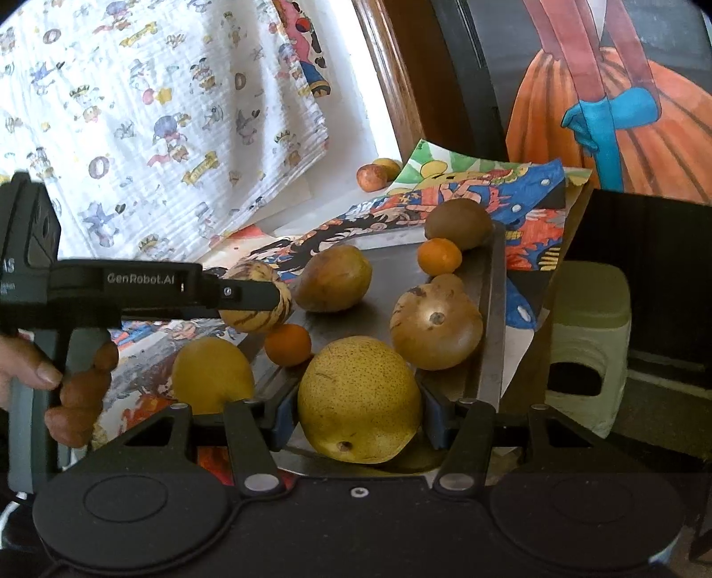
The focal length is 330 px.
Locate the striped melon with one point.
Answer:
[248,316]

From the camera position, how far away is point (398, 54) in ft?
1.797

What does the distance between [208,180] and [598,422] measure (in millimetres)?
960

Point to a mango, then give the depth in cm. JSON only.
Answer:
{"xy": [333, 278], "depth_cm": 25.4}

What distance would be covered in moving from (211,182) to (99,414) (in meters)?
0.431

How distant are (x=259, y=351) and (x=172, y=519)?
0.733 ft

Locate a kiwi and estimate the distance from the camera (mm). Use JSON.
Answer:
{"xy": [458, 222], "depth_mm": 285}

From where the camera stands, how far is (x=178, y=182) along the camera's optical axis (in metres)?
0.436

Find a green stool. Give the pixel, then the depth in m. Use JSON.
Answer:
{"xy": [587, 347], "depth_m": 0.559}

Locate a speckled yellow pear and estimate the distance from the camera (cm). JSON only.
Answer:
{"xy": [358, 395], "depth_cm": 10.5}

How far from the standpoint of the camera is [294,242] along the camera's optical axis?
1.616 ft

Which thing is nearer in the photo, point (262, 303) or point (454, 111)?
point (262, 303)

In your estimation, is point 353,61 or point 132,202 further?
point 353,61

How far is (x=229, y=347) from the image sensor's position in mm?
189

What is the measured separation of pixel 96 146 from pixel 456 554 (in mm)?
561

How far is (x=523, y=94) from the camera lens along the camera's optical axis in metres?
0.597

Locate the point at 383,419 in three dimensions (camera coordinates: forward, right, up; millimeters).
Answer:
(104, 8, -37)

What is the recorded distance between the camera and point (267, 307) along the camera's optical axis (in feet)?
0.618

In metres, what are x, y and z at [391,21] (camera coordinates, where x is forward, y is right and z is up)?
(0.511, 0.069, 0.606)

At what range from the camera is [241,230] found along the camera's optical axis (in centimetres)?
55.7

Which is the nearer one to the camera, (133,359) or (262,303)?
(262,303)

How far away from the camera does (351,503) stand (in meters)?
0.052

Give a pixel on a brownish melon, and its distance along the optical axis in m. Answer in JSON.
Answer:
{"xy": [436, 324], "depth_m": 0.166}
